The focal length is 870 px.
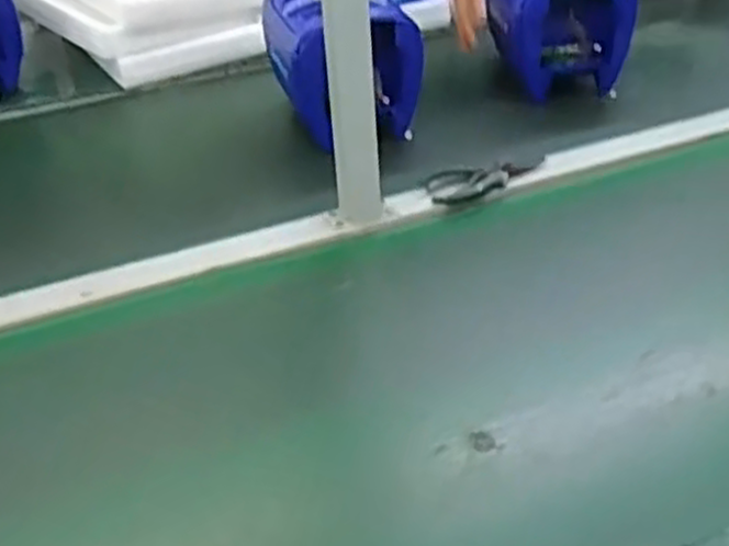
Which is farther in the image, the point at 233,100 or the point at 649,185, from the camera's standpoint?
the point at 233,100

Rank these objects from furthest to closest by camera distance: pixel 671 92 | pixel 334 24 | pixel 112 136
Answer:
pixel 671 92
pixel 112 136
pixel 334 24

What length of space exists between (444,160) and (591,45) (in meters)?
0.32

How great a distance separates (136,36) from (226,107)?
0.20 meters

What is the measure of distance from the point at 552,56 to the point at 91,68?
0.76 metres

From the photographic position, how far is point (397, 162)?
1109 millimetres

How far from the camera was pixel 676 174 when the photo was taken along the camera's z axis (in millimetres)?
1107

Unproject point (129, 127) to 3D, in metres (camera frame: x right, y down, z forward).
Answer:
(-0.357, -0.221, 1.323)

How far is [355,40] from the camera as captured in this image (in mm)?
903

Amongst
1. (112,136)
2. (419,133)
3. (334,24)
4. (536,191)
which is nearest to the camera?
(334,24)

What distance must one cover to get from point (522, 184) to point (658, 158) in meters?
0.20

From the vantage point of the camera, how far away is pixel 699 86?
5.352 ft

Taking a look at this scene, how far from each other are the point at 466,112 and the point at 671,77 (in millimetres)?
606

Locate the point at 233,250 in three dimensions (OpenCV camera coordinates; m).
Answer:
(-0.147, -0.025, 0.975)

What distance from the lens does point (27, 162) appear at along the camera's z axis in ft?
4.29

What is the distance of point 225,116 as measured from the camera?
1324mm

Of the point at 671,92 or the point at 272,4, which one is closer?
the point at 272,4

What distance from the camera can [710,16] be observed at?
72.93 inches

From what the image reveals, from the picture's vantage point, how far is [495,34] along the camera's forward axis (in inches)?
55.29

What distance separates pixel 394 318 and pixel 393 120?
0.36 m

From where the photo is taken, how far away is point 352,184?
3.231 feet

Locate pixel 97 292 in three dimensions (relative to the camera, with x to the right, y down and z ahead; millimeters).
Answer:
(-277, 20, 903)
